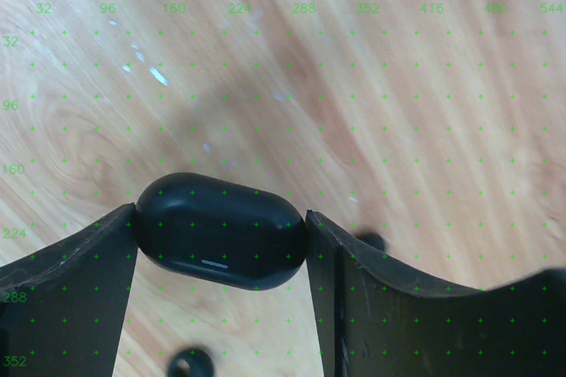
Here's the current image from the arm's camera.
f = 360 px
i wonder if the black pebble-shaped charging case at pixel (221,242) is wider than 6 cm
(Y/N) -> N
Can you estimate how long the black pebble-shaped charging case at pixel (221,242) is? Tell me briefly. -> 6.4 cm.
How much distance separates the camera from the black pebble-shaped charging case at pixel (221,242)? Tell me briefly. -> That's 12.6 cm.
